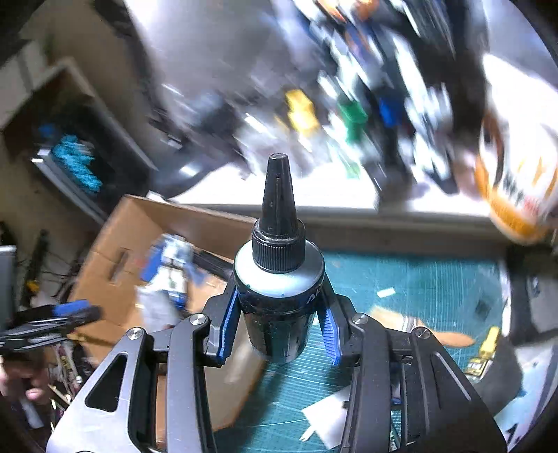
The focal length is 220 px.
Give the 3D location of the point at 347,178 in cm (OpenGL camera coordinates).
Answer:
(7.8, 5.0, -22.4)

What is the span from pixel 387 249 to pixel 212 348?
31.7 centimetres

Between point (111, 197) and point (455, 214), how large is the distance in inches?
22.97

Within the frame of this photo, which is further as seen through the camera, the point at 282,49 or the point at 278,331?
the point at 282,49

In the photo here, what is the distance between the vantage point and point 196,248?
40.4 centimetres

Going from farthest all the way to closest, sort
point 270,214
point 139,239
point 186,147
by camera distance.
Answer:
1. point 139,239
2. point 186,147
3. point 270,214

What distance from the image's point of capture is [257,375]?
258 millimetres

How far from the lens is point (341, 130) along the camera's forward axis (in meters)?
0.20

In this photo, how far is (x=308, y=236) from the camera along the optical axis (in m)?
0.37

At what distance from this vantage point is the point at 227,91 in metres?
0.25

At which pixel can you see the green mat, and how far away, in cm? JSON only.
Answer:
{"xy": [401, 289], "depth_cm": 26.9}

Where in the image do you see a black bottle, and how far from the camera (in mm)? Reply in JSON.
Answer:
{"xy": [279, 296], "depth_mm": 81}

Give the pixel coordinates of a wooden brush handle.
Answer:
[450,336]

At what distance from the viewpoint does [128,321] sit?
377 millimetres

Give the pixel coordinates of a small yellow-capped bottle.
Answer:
(483,350)

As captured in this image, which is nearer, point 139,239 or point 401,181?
point 401,181

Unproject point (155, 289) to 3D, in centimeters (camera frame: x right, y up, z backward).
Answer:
(-21.6, -11.4, -32.5)

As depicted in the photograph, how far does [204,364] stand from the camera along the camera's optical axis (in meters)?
0.07

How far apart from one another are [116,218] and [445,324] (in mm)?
619

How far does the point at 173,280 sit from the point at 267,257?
0.35 m

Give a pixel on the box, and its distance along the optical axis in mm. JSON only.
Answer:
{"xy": [115, 279], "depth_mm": 372}

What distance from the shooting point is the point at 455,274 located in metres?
0.24
